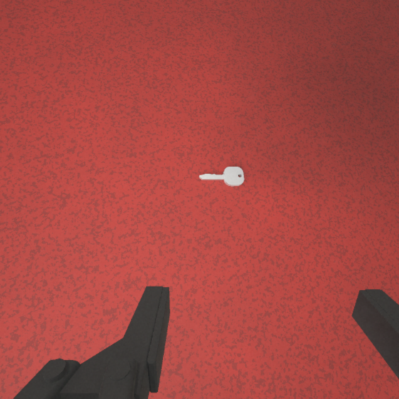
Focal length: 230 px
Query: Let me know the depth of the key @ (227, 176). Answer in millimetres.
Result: ~240 millimetres
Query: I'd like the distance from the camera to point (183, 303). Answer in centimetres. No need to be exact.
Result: ~20 centimetres
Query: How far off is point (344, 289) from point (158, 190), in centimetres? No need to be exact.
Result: ~20 centimetres
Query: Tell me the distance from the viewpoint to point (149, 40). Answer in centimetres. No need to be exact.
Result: ~29 centimetres
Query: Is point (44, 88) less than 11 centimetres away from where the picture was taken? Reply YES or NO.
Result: NO
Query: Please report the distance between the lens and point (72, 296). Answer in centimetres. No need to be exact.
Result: ~19 centimetres
